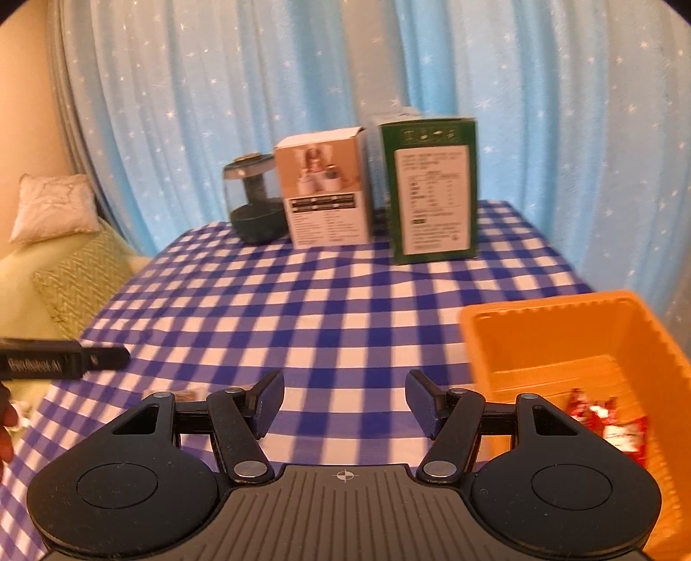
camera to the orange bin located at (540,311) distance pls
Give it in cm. Approximately 25.4cm.
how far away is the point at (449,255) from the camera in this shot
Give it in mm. Roughly 446mm from the viewpoint.
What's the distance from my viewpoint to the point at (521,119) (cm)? It's 52.2cm away.
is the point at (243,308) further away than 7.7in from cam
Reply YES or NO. YES
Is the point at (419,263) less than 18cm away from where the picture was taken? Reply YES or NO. NO
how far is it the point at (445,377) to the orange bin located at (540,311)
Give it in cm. I get 10.9cm.
